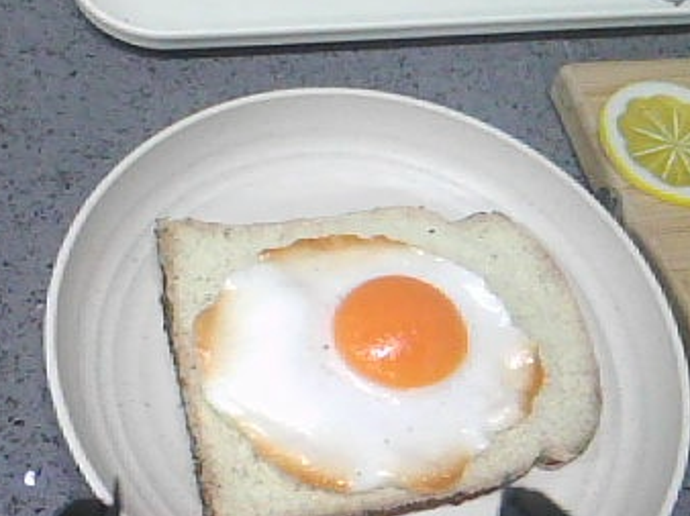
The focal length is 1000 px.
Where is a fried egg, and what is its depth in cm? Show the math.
Pixel: (364, 357)
Edges: (261, 255), (466, 465)
Size in pixels = √((466 - 261)² + (465 - 255)²) = 293 px
Real size ≈ 9.0 cm
Depth = focal length · real size / size in pixels = 1000 · 9.0 / 293 = 30.7 cm
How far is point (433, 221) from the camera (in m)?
0.338
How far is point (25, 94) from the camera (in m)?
0.363
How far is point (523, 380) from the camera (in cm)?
30.8
